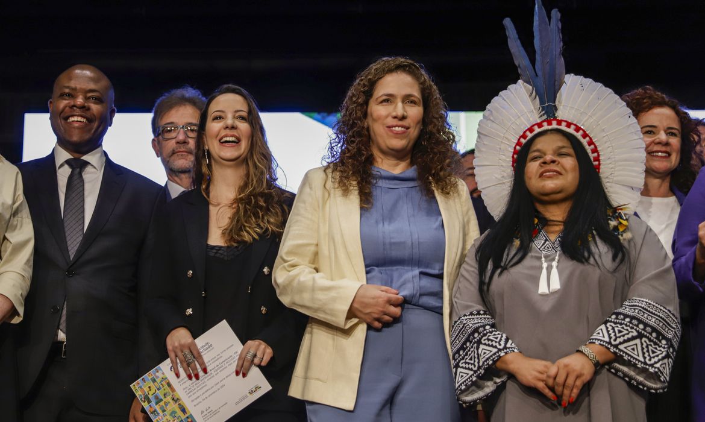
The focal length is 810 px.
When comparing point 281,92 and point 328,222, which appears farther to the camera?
point 281,92

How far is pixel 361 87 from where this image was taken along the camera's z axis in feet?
10.6

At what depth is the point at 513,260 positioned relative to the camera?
9.11 feet

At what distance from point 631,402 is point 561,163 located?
0.84m

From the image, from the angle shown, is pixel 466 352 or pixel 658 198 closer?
pixel 466 352

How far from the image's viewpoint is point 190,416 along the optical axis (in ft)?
9.69

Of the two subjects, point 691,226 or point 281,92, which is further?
point 281,92

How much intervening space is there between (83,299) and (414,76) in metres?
1.63

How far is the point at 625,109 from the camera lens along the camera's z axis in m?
2.96

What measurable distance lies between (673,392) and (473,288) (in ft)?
3.46

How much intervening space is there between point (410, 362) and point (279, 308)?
64 centimetres

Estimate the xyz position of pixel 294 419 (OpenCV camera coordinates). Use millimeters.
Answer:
(-218, 789, 3053)

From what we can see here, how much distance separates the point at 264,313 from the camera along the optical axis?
3.13 m

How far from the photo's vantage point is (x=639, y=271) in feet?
8.66

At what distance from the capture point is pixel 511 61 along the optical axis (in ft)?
21.0

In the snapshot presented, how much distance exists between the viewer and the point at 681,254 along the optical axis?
9.95 feet

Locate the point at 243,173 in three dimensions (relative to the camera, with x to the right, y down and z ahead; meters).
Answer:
(-0.47, -0.16, 3.50)

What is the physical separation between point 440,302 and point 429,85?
920 mm

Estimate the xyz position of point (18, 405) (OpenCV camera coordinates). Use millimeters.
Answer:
(-1322, 769, 3195)

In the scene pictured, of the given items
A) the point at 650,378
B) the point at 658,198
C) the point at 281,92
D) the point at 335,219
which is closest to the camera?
the point at 650,378

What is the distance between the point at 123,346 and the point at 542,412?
1764 millimetres

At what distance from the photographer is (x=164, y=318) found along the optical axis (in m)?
3.10

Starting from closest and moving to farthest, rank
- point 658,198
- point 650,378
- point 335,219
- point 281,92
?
point 650,378 < point 335,219 < point 658,198 < point 281,92
